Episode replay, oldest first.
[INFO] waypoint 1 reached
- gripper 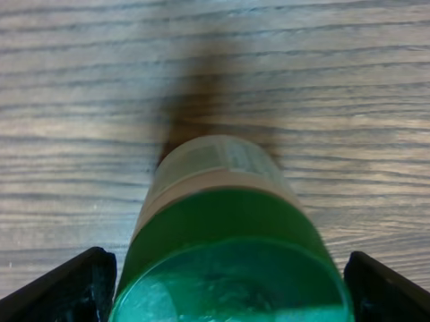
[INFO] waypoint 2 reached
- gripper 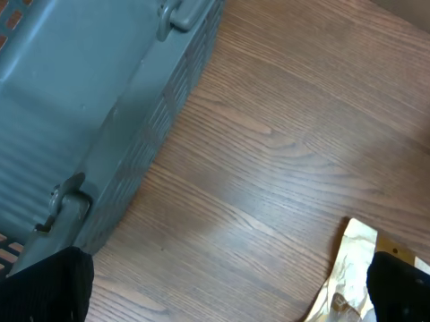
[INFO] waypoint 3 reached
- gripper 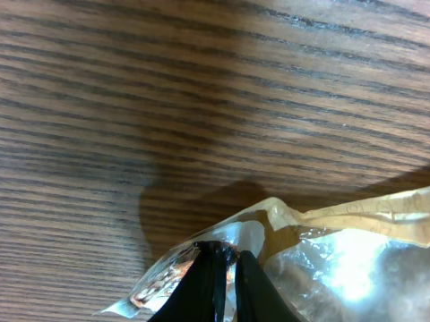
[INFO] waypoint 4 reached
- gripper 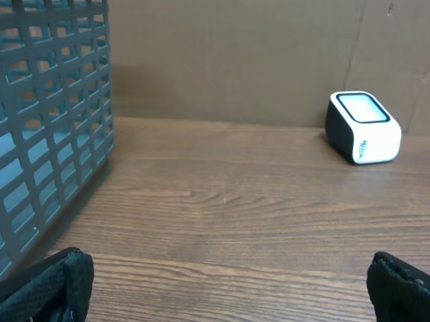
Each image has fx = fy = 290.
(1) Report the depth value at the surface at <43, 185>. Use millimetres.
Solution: 272
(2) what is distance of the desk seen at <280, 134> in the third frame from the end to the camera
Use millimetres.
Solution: 415
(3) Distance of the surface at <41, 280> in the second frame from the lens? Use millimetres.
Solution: 76
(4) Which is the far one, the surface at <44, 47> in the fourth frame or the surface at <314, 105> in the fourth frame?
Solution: surface at <314, 105> in the fourth frame
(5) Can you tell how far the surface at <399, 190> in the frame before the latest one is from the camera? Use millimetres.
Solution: 91
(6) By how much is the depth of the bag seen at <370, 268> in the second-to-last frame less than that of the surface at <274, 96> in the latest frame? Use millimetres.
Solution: 494
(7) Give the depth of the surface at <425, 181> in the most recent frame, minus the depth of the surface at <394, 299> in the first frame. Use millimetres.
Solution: 363
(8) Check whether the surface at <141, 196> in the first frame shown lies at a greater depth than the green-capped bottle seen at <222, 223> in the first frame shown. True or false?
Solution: True
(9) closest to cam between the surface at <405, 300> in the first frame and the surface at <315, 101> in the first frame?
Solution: surface at <405, 300> in the first frame
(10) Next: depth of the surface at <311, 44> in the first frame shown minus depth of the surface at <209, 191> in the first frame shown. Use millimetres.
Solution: 39
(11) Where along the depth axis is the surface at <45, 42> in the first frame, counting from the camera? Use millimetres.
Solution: 125
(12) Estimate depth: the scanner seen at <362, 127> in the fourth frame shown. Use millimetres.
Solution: 453
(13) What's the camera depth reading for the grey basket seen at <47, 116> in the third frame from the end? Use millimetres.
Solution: 403
